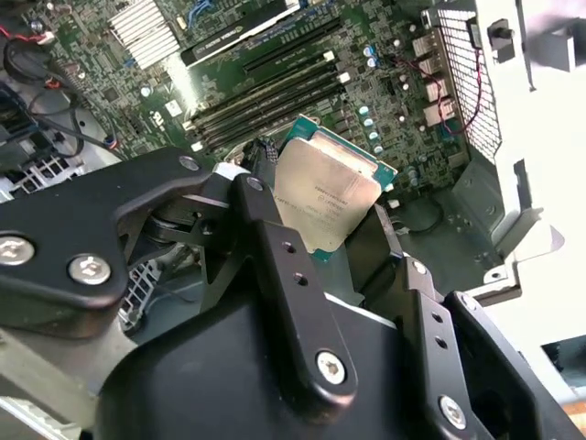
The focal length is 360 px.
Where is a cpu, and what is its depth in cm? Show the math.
Position in the image: (325, 188)
Endpoints: (276, 164), (363, 217)
Apparent span = sqrt((363 - 276)**2 + (217 - 164)**2) = 102 px
Physical span ~ 4.3 cm
Depth = focal length * physical span / apparent span = 360 * 4.3 / 102 = 15.2 cm
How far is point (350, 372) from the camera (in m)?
0.065
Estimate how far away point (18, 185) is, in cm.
31.5
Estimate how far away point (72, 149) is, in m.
0.385
